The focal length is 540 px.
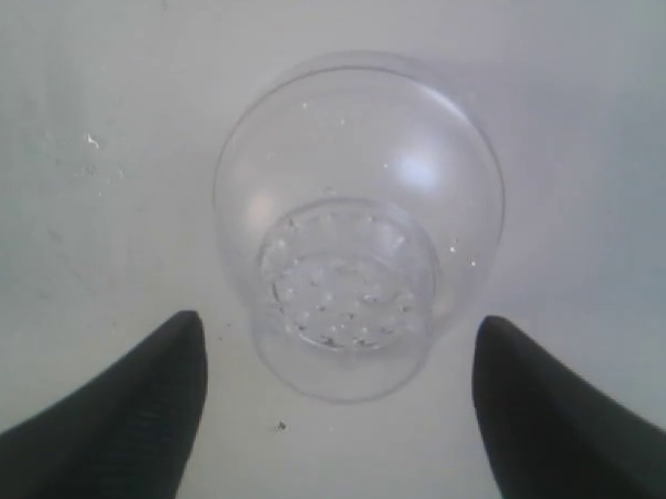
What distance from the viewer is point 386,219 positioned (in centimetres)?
17.1

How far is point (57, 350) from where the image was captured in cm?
20.8

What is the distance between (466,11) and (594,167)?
0.059m

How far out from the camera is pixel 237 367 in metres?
0.204

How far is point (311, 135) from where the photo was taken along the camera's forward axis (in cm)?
16.0

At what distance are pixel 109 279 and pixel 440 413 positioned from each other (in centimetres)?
13.0

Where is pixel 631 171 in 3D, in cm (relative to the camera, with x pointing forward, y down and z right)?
(15.7, -2.3, 8.7)

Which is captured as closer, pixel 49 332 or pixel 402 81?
pixel 402 81

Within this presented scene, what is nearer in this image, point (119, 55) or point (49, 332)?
point (119, 55)

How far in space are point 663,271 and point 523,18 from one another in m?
0.091

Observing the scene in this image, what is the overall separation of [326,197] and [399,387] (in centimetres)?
8.0

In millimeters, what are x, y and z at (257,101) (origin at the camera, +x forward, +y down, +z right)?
(157, -44, -22)

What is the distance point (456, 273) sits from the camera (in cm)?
17.7

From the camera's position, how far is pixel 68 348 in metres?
0.207

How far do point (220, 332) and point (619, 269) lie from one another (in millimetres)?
135

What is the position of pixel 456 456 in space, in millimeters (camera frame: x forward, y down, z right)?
(215, 81, 48)

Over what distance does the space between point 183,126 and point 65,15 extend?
0.141 feet

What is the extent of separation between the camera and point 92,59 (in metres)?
0.156

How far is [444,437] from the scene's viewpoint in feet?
0.693

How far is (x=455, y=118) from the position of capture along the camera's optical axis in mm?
154
